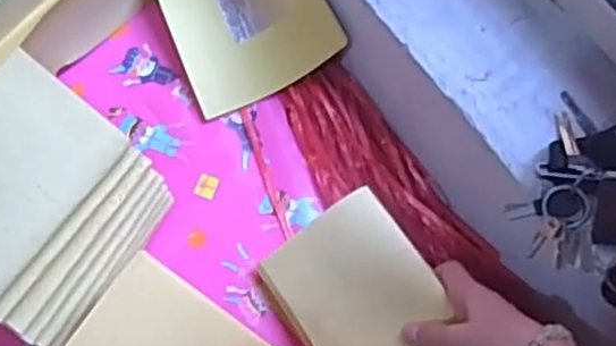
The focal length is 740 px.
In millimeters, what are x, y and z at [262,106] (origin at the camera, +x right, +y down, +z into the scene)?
(-45, -65, 712)

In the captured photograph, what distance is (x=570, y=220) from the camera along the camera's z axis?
21.66 inches

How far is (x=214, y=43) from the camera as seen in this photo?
0.696 metres

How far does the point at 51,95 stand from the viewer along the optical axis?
534 mm

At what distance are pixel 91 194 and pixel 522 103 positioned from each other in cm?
33.3

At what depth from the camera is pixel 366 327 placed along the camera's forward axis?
59.4 centimetres

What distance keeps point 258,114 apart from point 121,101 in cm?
13.0

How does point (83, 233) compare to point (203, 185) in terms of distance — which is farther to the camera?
point (203, 185)

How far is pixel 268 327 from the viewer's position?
642mm

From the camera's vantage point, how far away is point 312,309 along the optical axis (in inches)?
24.14

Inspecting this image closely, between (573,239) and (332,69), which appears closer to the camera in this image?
(573,239)

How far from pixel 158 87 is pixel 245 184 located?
0.127 m

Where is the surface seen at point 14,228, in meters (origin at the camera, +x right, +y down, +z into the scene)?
(-0.210, 0.040, 0.513)

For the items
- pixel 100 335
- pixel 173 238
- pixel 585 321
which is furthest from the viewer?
pixel 173 238

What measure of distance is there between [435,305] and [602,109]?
199 mm

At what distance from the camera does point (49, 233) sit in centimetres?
52.4

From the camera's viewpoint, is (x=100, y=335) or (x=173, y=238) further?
(x=173, y=238)

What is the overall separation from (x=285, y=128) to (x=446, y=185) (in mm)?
155

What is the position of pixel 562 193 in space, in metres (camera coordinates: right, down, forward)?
(0.177, 0.013, 0.552)

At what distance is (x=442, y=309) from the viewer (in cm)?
58.5

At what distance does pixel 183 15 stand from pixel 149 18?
0.118 feet

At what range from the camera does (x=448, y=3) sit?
1.993 feet

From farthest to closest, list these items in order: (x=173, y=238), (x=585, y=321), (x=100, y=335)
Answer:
(x=173, y=238), (x=585, y=321), (x=100, y=335)
